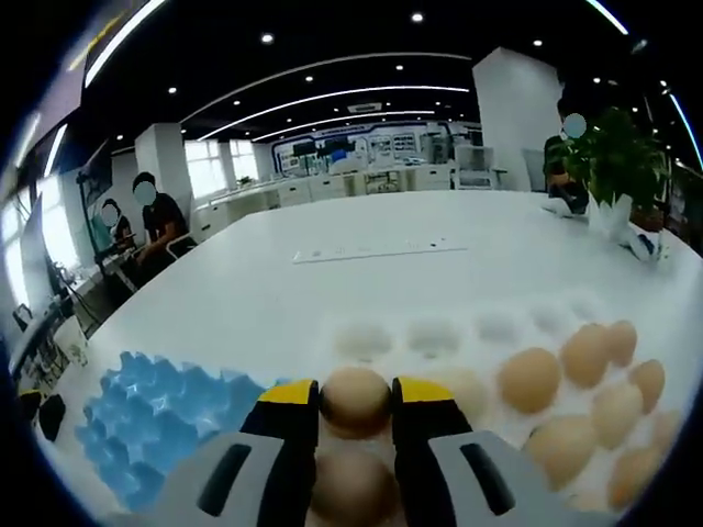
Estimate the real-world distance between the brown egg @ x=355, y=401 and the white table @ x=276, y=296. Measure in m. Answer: Just about 0.233 m.
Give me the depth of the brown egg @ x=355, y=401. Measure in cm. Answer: It's 9.5 cm away.
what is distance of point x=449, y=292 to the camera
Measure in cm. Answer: Estimated at 25.4 cm.
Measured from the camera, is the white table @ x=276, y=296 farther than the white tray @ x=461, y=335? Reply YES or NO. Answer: YES
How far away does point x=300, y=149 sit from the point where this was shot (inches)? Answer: 199.4 in.
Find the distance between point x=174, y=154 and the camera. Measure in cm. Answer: About 282.4 cm from the camera.
